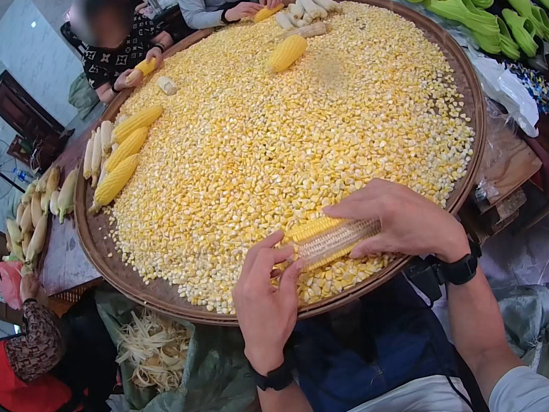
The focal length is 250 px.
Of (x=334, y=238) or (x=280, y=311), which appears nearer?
(x=280, y=311)

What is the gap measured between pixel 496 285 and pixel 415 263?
0.843 m

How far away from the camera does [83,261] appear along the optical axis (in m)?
0.620

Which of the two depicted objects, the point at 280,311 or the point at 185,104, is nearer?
the point at 280,311

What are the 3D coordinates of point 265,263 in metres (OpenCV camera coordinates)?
(-0.011, 0.067, 0.290)

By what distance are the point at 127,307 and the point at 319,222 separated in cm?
78.3

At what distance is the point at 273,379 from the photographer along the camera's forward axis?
26.5 centimetres

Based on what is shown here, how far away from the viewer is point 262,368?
266 millimetres

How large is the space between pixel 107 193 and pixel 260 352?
23.44 inches

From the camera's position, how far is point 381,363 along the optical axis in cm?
40.3

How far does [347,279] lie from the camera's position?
33.4 centimetres

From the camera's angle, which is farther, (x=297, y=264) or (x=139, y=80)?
(x=139, y=80)

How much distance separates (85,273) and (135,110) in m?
0.595

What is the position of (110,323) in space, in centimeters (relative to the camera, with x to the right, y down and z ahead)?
(-55.9, 40.6, 65.8)

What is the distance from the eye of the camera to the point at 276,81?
1.887 ft

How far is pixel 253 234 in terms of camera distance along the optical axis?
42.7 centimetres

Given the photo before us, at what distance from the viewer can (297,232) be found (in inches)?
13.56

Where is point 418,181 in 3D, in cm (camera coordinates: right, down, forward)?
(24.0, -3.9, 36.9)

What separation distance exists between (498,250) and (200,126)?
115.7cm

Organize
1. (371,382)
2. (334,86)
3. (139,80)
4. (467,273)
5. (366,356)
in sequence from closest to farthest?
(467,273), (371,382), (366,356), (334,86), (139,80)

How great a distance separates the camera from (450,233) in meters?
0.235

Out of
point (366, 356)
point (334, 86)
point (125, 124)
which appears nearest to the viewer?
point (366, 356)

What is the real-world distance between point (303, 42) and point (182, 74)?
0.446 metres
